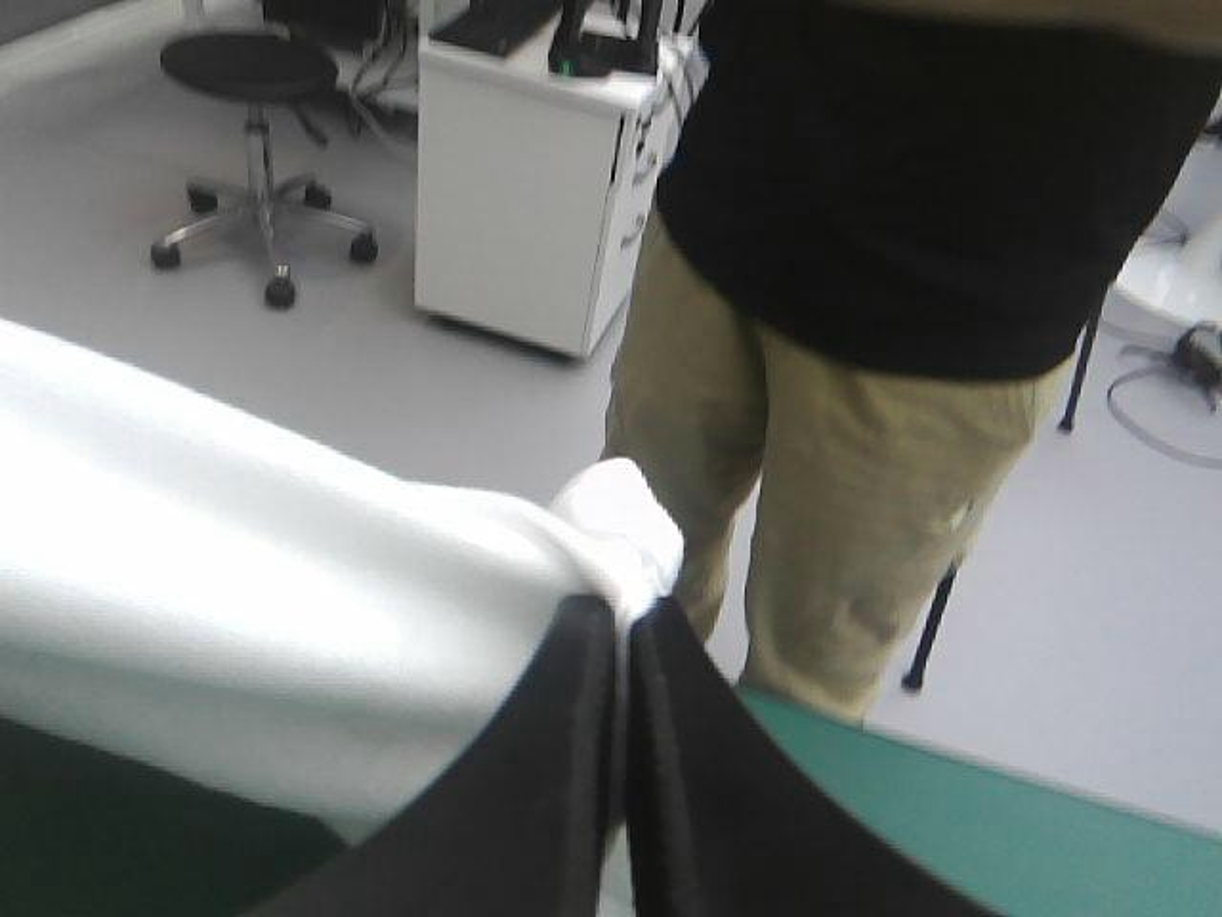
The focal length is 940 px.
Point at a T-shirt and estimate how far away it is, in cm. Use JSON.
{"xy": [923, 195], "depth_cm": 51.4}
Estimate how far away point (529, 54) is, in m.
1.701
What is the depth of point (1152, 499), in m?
1.840
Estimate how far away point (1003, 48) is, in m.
0.451
